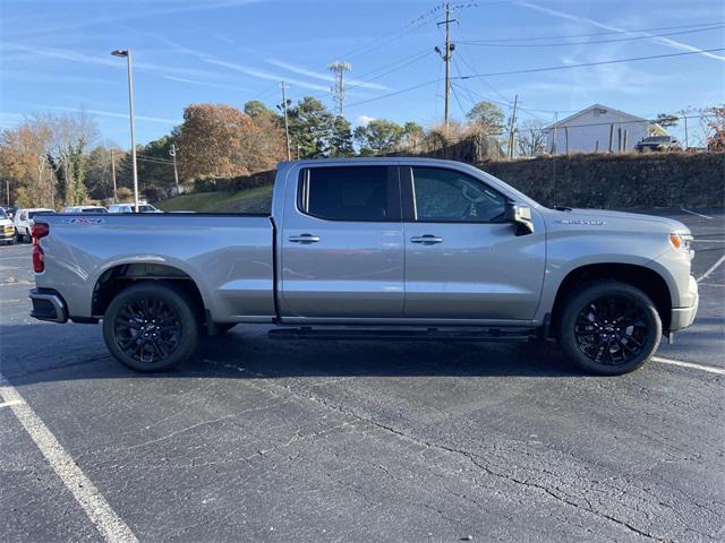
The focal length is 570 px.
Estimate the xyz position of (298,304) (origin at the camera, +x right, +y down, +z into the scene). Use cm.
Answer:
(-60, 31, 529)

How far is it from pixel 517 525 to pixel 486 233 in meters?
2.71

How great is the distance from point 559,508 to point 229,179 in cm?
5419

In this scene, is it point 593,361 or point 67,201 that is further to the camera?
point 67,201

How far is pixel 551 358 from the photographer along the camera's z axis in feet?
19.1

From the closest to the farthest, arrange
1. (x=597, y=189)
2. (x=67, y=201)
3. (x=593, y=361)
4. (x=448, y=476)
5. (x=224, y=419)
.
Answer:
(x=448, y=476) < (x=224, y=419) < (x=593, y=361) < (x=597, y=189) < (x=67, y=201)

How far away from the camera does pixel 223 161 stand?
65625 mm

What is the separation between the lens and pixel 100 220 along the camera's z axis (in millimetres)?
5348

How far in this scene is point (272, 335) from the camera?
16.9 ft

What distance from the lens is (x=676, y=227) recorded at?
5074mm

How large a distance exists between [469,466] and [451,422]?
669 millimetres

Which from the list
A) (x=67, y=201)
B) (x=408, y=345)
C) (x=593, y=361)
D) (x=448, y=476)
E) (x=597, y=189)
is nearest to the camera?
(x=448, y=476)

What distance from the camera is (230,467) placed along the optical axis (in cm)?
357

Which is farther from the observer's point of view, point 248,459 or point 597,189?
point 597,189

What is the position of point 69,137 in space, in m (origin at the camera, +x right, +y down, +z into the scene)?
(-31.94, -14.64, 62.03)

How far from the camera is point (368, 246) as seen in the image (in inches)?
201

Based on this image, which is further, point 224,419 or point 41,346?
point 41,346

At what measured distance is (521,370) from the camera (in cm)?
542

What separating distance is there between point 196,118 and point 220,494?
66.6 metres

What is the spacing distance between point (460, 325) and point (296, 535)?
280cm

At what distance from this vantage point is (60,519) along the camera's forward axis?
119 inches

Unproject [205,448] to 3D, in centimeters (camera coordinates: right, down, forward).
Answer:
(-106, 120, 384)

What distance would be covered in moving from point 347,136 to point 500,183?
68.5 meters
